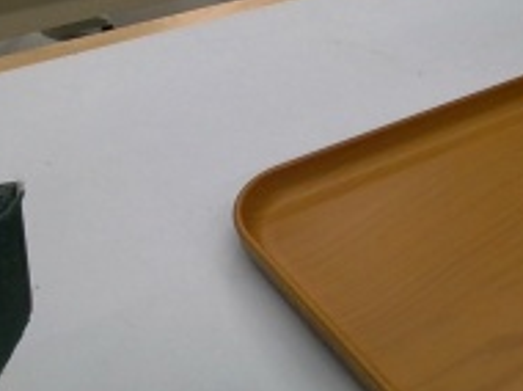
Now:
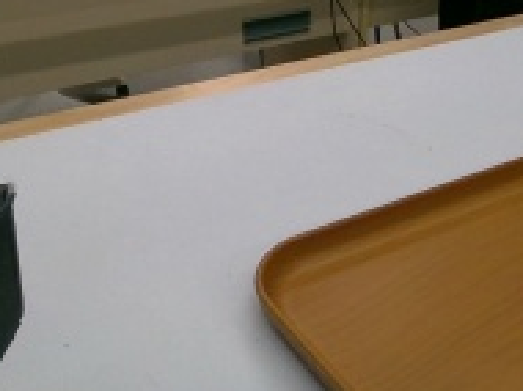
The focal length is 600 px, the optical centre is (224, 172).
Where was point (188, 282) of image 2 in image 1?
[165, 218]
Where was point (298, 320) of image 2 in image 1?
[279, 254]
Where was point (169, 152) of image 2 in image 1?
[146, 86]
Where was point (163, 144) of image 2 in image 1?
[140, 77]
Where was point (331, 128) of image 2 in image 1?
[316, 55]
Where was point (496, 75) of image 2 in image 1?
out of view
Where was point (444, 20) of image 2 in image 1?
out of view
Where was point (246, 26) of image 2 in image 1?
out of view
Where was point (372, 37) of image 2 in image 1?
out of view
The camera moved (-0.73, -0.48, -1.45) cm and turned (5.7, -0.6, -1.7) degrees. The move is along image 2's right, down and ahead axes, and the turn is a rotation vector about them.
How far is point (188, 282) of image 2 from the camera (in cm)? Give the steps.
In image 1: (165, 218)
Lens distortion: small
Without the rotation = (165, 218) rotated by (-5.7, 0.6, 1.7) degrees = (168, 277)
Shift in x = 168 - 188 = -20 px
Pixels from centre = 168 - 224 = -56 px
Depth = (focal length * move right - pixels from centre * move ahead) / shift = (600 * (-0.73) - (-56) * (-1.45)) / (-20) = (-438 - 81.2) / (-20) = -519.2 / (-20) = 26.0 cm
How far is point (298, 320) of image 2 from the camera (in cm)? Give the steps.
In image 1: (279, 254)
Lens distortion: small
Without the rotation = (279, 254) rotated by (-5.7, 0.6, 1.7) degrees = (283, 318)
Shift in x = 283 - 298 = -15 px
Pixels from centre = 283 - 224 = 59 px
Depth = (focal length * move right - pixels from centre * move ahead) / shift = (600 * (-0.73) - 59 * (-1.45)) / (-15) = (-438 - (-85.55)) / (-15) = -352.45 / (-15) = 23.5 cm
